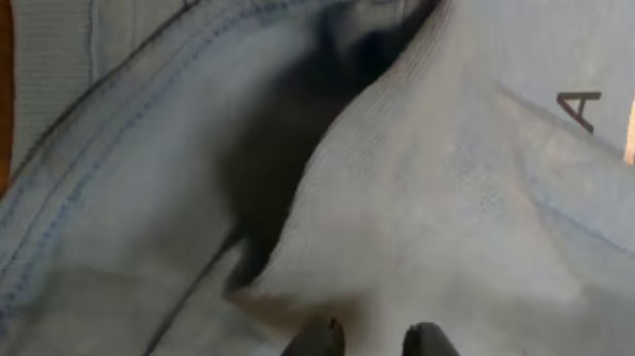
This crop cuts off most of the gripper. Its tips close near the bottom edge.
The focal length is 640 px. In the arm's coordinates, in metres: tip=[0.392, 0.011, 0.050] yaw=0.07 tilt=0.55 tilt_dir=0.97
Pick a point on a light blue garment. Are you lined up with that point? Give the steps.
Light blue garment: pixel (518, 217)
Going straight down, the gripper lands at: (294, 266)
Gap right in the picture ≈ 0.061 m
Gap up in the picture ≈ 0.007 m
Picture right, in the arm's axes = (cos(yaw), sin(yaw)) = (cos(0.07), sin(0.07)) = (0.998, 0.070)
Picture up, in the arm's axes = (-sin(yaw), cos(yaw)) = (-0.070, 0.998)
Move = gap right × picture right + gap up × picture up = 0.061 × (0.998, 0.070) + 0.007 × (-0.070, 0.998) = (0.060, 0.011) m
Goal = tip + move = (0.392, 0.011) + (0.060, 0.011) = (0.452, 0.022) m
Length of the move = √(0.060² + 0.011²) = 0.061 m
Lined up (within 0.02 m)? 0.061 ≥ 0.02, so no
